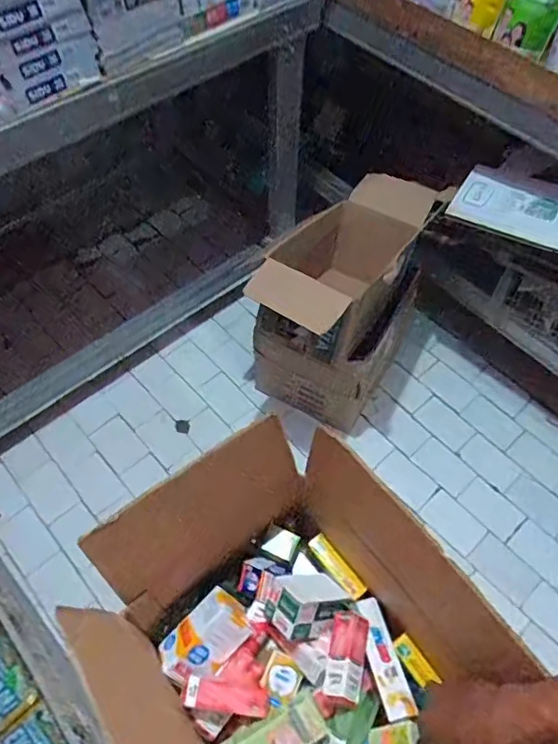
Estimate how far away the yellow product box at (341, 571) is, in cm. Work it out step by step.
Edges: (311, 538), (361, 597)
Real size ≈ 10.4 cm
Size in pixels = sqrt((361 - 311)^2 + (597 - 538)^2) = 77 px
Focal length ≈ 560 px
Depth = focal length * real size / size in pixels = 560 * 10.4 / 77 = 75.6 cm
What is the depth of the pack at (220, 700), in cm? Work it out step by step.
Edges: (183, 690), (268, 701)
Real size ≈ 9.7 cm
Size in pixels = sqrt((268 - 183)^2 + (701 - 690)^2) = 86 px
Depth = focal length * real size / size in pixels = 560 * 9.7 / 86 = 63.2 cm
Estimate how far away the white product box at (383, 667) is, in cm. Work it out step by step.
Edges: (363, 598), (404, 720)
Real size ≈ 15.4 cm
Size in pixels = sqrt((404 - 363)^2 + (720 - 598)^2) = 129 px
Depth = focal length * real size / size in pixels = 560 * 15.4 / 129 = 66.9 cm
